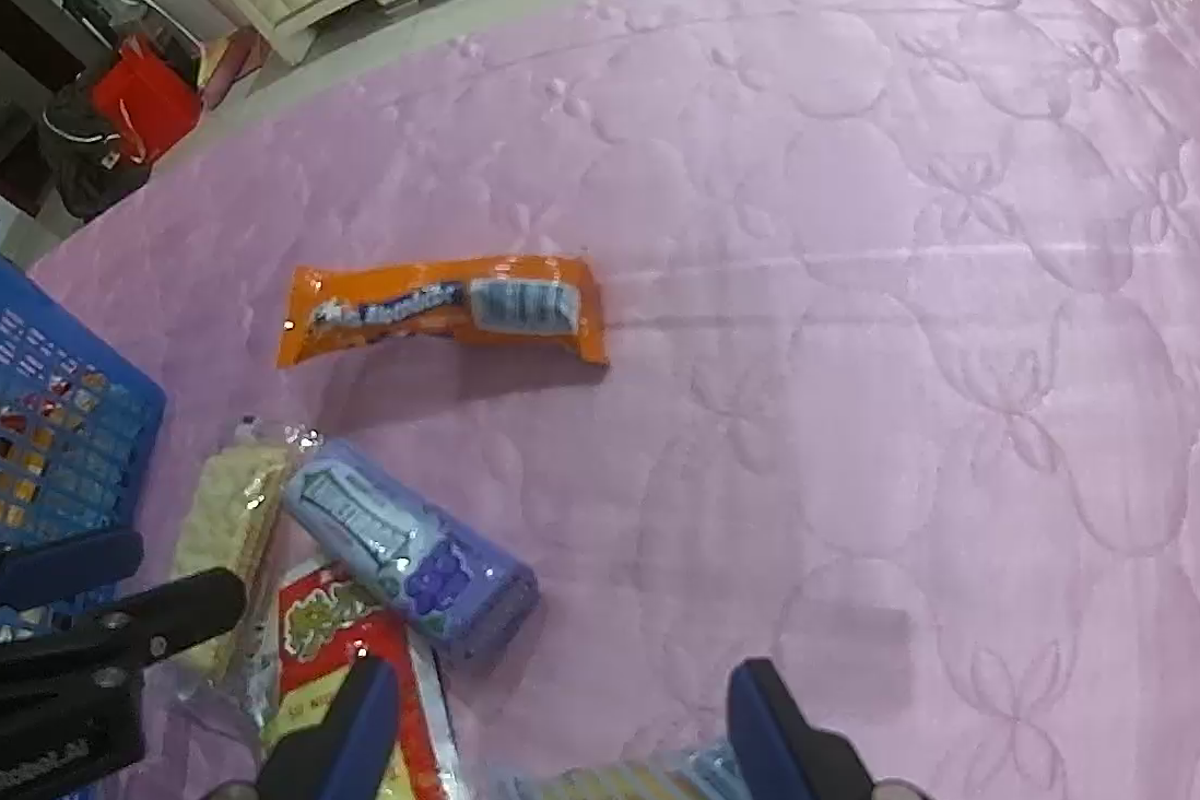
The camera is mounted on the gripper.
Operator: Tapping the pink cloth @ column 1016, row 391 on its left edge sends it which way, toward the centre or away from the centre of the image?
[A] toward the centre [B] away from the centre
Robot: B
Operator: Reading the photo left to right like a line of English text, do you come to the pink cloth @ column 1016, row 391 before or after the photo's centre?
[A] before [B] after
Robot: B
